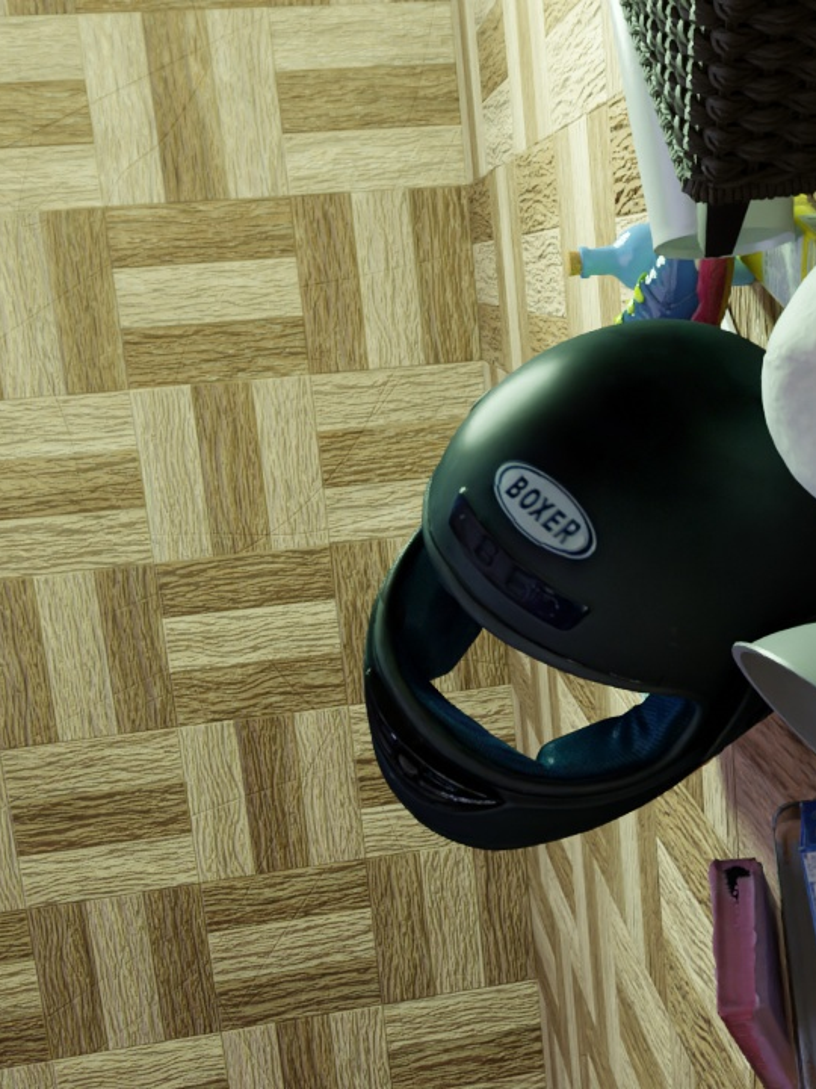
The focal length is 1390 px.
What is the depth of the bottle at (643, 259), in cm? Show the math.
Endpoints: (569, 271), (746, 265)
Real size ≈ 12.3 cm
Size in pixels = sqrt((746 - 569)^2 + (271 - 265)^2) = 177 px
Depth = focal length * real size / size in pixels = 1390 * 12.3 / 177 = 96.6 cm
